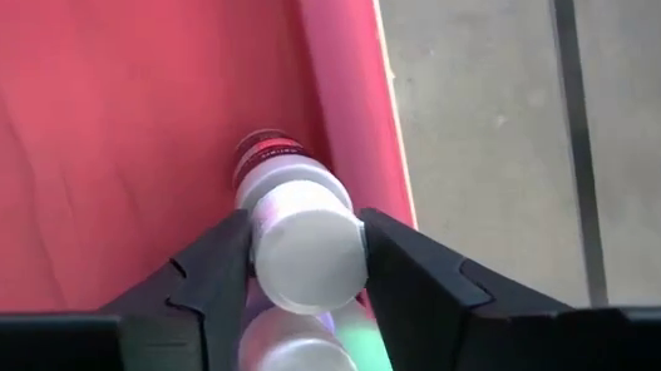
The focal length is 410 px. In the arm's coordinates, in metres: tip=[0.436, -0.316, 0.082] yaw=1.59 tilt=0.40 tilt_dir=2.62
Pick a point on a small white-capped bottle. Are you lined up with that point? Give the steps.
Small white-capped bottle: pixel (307, 245)
Spot straight below the gripper: (313, 228)
Gap right in the image ≈ -0.006 m
Gap up in the image ≈ 0.000 m
Image right, in the arm's axes = (cos(yaw), sin(yaw)) = (cos(1.59), sin(1.59)) = (-0.019, 1.000)
Image up, in the arm's axes = (-sin(yaw), cos(yaw)) = (-1.000, -0.019)
Move = gap right × image right + gap up × image up = -0.006 × (-0.019, 1.000) + 0.000 × (-1.000, -0.019) = (0.000, -0.006) m
New position = tip + move = (0.436, -0.316) + (0.000, -0.006) = (0.436, -0.322) m
Length of the move = √(0.000² + (-0.006)²) = 0.006 m
Lined up (within 0.02 m)? 0.006 < 0.02, so yes
